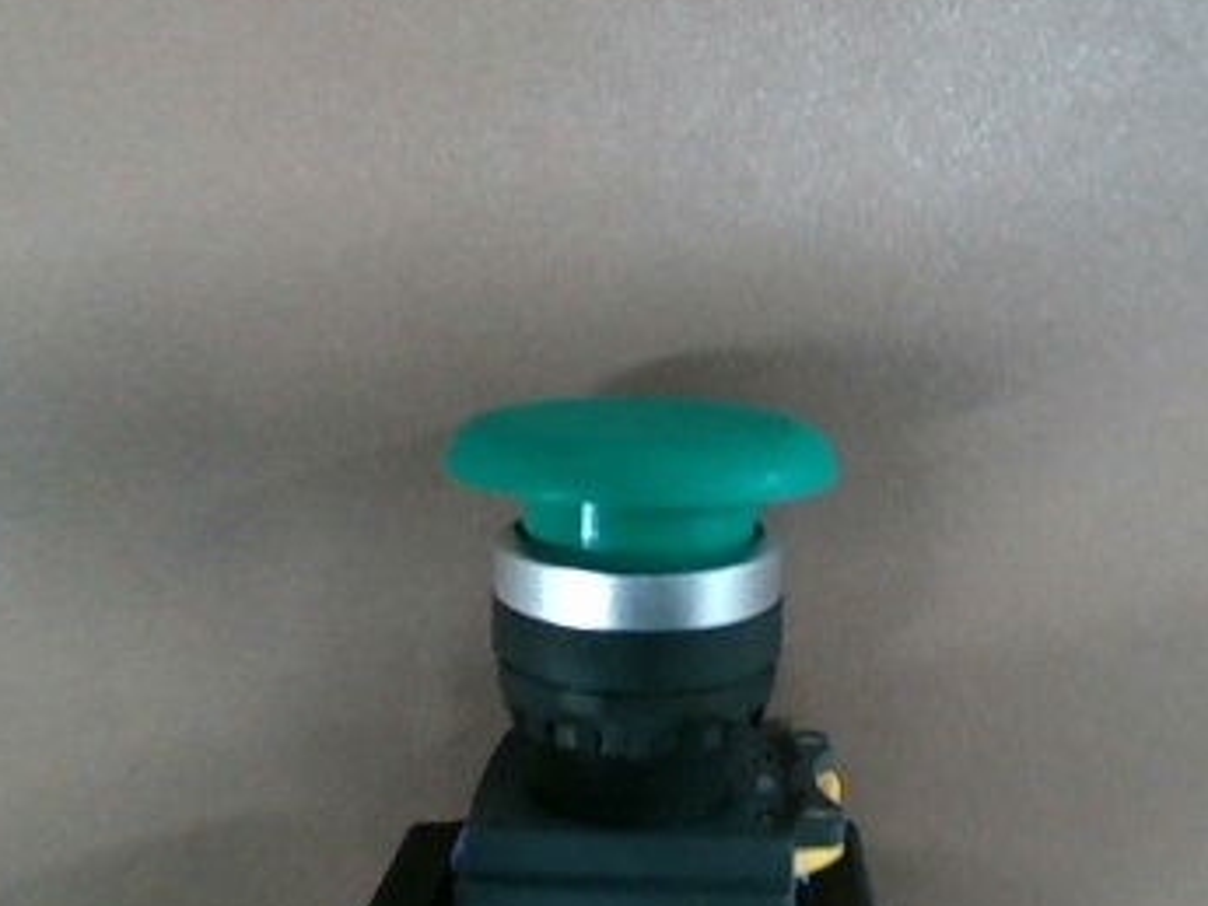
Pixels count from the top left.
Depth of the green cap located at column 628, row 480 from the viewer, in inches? About 5.3 in.
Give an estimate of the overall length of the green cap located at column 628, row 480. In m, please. 0.038 m end to end.
